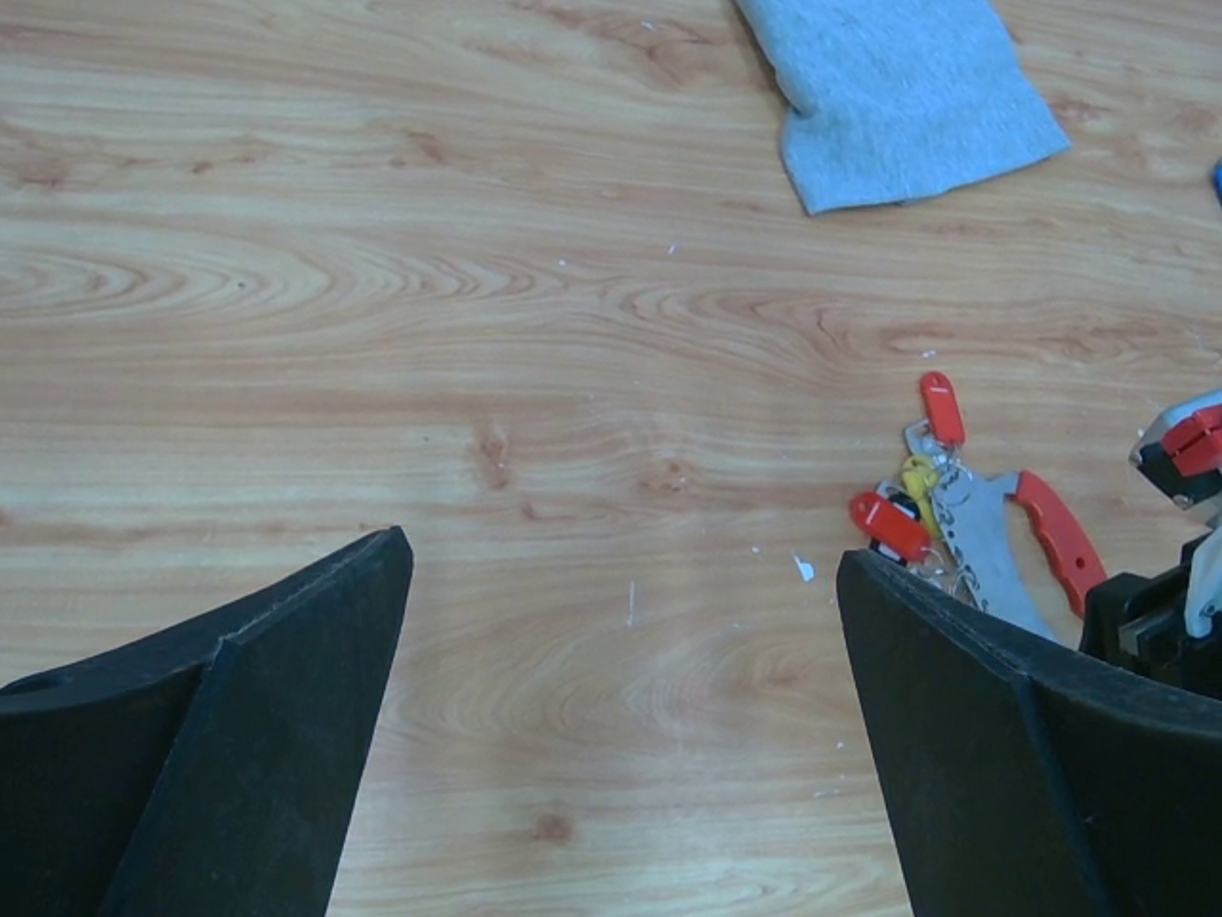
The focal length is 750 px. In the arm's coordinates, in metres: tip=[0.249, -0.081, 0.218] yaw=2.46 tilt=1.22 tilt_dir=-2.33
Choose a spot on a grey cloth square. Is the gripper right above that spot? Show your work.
Grey cloth square: at (909, 94)
Where the gripper would land: (524, 653)
Error right in the image ≈ 0.218 m
Error up in the image ≈ 0.352 m
Image right, in the arm's axes = (cos(yaw), sin(yaw)) = (cos(2.46), sin(2.46)) = (-0.777, 0.630)
Image up, in the arm's axes = (-sin(yaw), cos(yaw)) = (-0.630, -0.777)
Move = error right × image right + error up × image up = 0.218 × (-0.777, 0.630) + 0.352 × (-0.630, -0.777) = (-0.391, -0.136) m
Target = tip + move = (0.249, -0.081) + (-0.391, -0.136) = (-0.142, -0.217) m
Length of the move = √((-0.391)² + (-0.136)²) = 0.414 m
Lined up (within 0.02 m)? 0.414 ≥ 0.02, so no
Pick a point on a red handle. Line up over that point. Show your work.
Red handle: at (940, 400)
Where the gripper would land: (524, 653)
Error right in the image ≈ 0.228 m
Error up in the image ≈ 0.151 m
Image right, in the arm's axes = (cos(yaw), sin(yaw)) = (cos(2.46), sin(2.46)) = (-0.777, 0.630)
Image up, in the arm's axes = (-sin(yaw), cos(yaw)) = (-0.630, -0.777)
Move = error right × image right + error up × image up = 0.228 × (-0.777, 0.630) + 0.151 × (-0.630, -0.777) = (-0.272, 0.026) m
Target = tip + move = (0.249, -0.081) + (-0.272, 0.026) = (-0.023, -0.055) m
Length of the move = √((-0.272)² + 0.026²) = 0.273 m
Lined up to begin with (within 0.02 m)? 0.273 ≥ 0.02, so no
